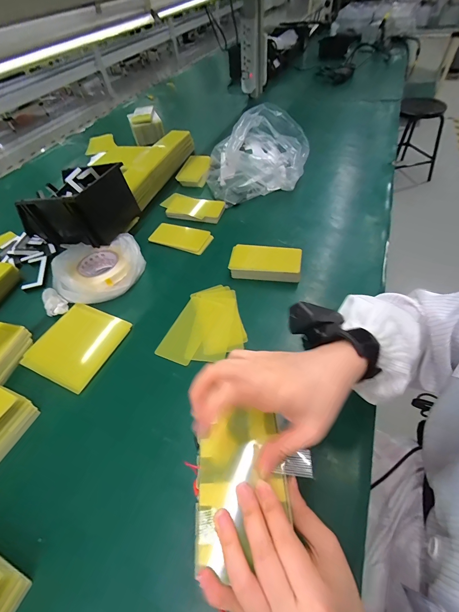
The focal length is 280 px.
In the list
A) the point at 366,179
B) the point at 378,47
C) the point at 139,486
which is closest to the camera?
the point at 139,486

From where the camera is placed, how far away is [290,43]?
4.400 ft

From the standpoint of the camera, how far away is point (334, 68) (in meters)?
1.236

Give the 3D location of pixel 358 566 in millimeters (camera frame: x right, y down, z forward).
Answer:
(132, 267, 285)

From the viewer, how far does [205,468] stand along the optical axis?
238mm

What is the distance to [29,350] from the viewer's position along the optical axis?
19.62 inches

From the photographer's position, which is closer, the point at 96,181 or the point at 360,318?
the point at 360,318

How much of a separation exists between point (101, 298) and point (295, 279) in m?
0.380

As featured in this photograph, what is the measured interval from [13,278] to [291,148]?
0.796 m

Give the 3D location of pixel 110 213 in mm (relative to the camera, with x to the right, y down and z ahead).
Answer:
(-277, -216, 651)

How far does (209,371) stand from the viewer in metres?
0.237

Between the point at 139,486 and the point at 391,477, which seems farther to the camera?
the point at 391,477

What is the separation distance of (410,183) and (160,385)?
2162 mm

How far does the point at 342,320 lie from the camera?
0.324 meters

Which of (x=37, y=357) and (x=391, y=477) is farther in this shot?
(x=37, y=357)

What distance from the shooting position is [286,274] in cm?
54.1

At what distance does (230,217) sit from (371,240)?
1.091 feet

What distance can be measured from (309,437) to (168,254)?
1.768 ft

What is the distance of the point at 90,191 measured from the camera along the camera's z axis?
611mm

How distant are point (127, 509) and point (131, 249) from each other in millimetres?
438

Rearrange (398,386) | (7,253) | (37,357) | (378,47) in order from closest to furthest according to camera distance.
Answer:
1. (398,386)
2. (37,357)
3. (7,253)
4. (378,47)

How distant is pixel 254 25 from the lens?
94.4cm

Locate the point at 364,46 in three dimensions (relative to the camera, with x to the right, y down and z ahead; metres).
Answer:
(0.634, -1.214, 1.309)
